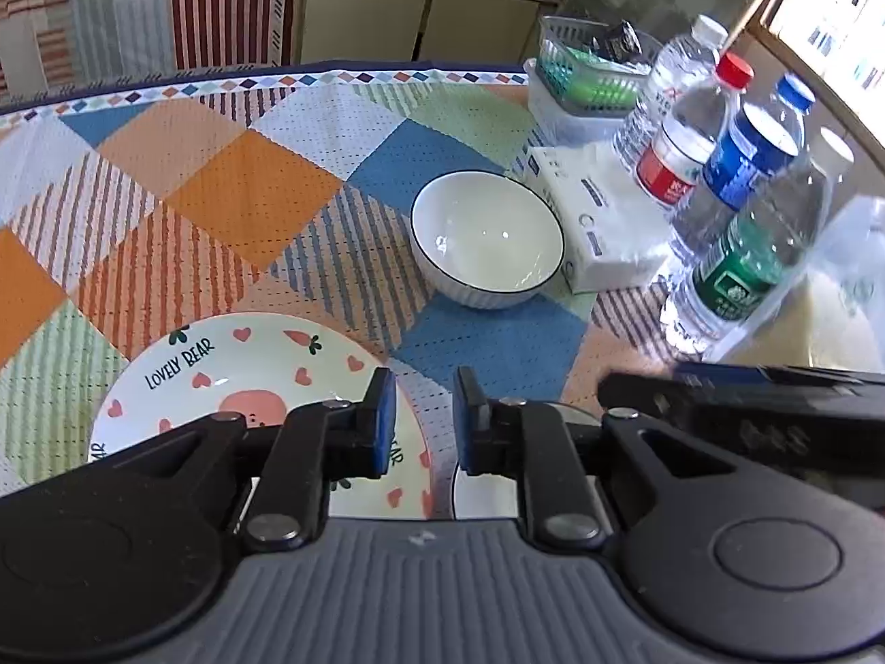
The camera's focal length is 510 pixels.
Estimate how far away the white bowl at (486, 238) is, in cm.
39.2
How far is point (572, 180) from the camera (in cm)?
43.1
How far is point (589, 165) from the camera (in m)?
0.448
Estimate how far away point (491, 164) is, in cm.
50.6
